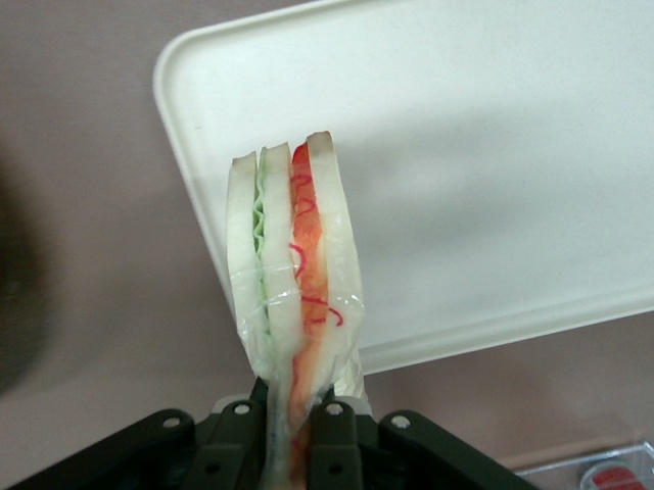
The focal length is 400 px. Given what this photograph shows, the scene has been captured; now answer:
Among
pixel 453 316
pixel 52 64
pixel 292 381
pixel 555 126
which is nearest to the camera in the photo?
pixel 292 381

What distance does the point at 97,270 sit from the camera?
287 mm

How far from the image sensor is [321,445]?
95 mm

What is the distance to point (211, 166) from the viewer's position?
26.4 centimetres

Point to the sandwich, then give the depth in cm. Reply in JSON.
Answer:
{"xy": [297, 277], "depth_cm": 14.0}

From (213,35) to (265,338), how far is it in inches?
7.54

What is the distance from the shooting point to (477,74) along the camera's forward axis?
0.254m

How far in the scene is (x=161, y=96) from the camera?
0.779ft

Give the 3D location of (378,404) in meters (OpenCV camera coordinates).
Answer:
(0.044, 0.139, 0.355)

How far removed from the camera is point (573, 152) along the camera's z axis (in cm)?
27.8

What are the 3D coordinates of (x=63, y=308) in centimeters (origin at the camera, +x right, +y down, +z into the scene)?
(-20.0, 4.4, 29.6)

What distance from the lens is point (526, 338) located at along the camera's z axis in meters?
0.326

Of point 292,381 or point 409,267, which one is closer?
point 292,381

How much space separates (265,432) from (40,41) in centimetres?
26.1

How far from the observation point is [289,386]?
0.407 feet

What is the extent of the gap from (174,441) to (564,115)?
29.6cm

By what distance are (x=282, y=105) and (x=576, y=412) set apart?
1.254 feet

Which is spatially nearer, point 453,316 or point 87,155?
point 87,155
